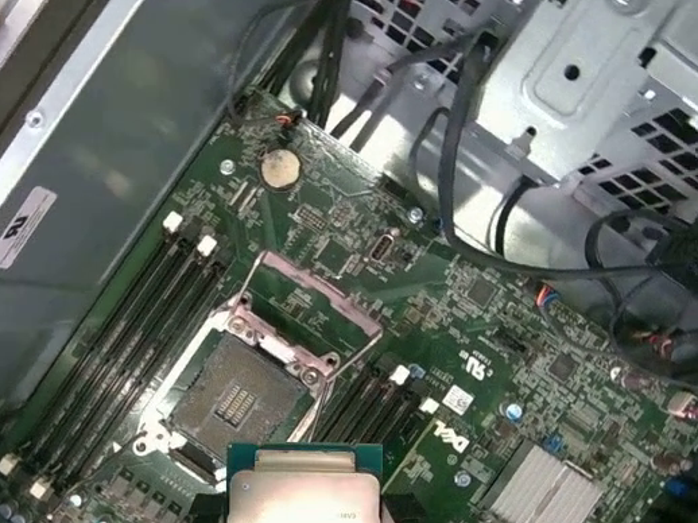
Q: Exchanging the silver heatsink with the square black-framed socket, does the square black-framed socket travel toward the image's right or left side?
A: right
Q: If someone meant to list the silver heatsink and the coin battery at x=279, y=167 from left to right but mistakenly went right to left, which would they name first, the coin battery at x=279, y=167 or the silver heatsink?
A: the silver heatsink
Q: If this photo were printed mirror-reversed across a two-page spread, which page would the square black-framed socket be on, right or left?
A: right
